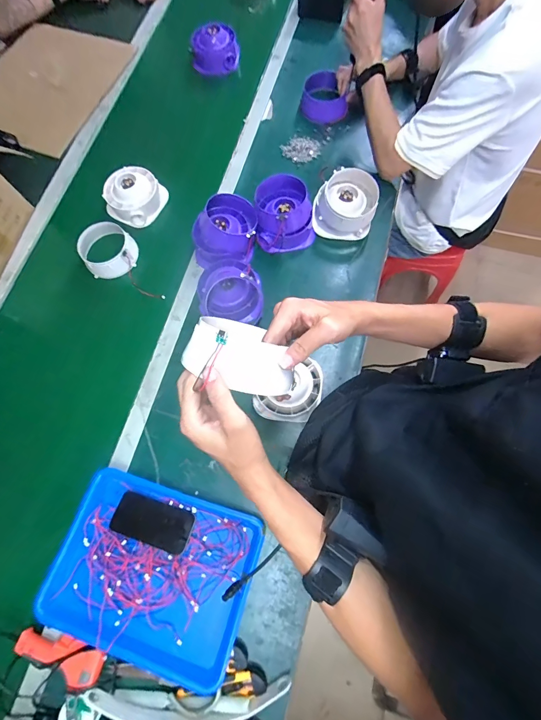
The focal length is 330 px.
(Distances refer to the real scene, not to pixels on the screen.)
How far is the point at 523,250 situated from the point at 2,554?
219.1 centimetres

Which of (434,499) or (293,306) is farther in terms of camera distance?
(293,306)

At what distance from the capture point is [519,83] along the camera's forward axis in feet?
1.898

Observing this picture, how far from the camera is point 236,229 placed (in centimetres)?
75.7

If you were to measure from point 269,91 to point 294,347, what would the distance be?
0.937m

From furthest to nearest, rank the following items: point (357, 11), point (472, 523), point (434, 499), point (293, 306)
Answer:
point (357, 11), point (293, 306), point (434, 499), point (472, 523)

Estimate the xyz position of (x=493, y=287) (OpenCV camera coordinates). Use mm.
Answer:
(1006, -328, 1497)

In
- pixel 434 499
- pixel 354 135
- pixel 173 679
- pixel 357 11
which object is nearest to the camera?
pixel 434 499

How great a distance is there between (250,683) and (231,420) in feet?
1.693

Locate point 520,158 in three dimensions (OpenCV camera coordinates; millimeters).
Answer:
(554, -446, 734)

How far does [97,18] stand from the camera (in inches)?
43.19

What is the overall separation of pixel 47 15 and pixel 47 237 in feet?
2.418

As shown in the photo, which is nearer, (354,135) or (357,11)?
(357,11)

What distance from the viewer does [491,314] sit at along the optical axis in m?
0.368

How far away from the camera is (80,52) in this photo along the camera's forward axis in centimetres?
95.2

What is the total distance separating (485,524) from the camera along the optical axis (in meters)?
0.215

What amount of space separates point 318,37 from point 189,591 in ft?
4.690

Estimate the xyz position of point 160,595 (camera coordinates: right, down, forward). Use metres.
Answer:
(-0.187, 0.400, 0.564)

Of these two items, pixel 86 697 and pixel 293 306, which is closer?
pixel 293 306

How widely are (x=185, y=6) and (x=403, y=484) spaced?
141.5cm

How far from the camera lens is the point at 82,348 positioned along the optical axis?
1.095 m

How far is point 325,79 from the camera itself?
87.1cm

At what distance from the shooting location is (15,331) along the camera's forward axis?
0.948 m
